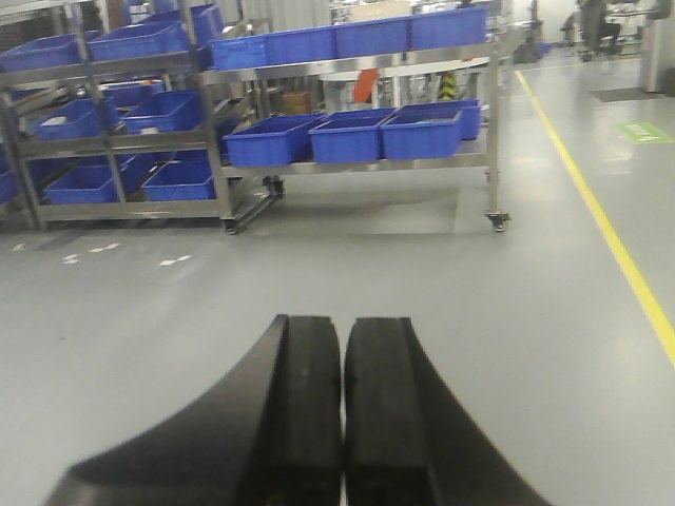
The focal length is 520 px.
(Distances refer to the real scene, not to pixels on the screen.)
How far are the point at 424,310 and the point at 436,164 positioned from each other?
31.48 inches

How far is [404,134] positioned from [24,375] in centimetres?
180.8

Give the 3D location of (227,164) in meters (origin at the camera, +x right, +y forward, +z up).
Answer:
(-0.539, 2.887, 0.359)

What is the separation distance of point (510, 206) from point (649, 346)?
4.343ft

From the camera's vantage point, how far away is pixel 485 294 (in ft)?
6.48

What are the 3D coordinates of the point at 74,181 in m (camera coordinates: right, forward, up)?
(-1.663, 3.491, 0.319)

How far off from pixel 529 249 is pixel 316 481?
2395mm

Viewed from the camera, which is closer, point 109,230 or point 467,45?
point 467,45

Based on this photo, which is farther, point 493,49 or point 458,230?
point 458,230

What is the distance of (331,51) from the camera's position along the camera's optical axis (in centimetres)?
245.8

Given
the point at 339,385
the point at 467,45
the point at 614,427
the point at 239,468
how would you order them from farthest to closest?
the point at 467,45 > the point at 614,427 > the point at 339,385 > the point at 239,468

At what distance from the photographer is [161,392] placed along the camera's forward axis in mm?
1678

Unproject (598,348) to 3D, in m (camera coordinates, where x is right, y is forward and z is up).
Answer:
(0.832, 1.599, -0.361)

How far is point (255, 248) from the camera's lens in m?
2.74

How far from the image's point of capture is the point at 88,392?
1734mm

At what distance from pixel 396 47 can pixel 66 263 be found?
6.844ft

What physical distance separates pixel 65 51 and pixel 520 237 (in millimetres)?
2552

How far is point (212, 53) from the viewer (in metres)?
2.72

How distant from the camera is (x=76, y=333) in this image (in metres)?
2.12

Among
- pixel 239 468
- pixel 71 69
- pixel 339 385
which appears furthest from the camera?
pixel 71 69

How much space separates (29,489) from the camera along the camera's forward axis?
136.5 cm

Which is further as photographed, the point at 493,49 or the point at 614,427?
the point at 493,49

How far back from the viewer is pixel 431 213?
286.9cm
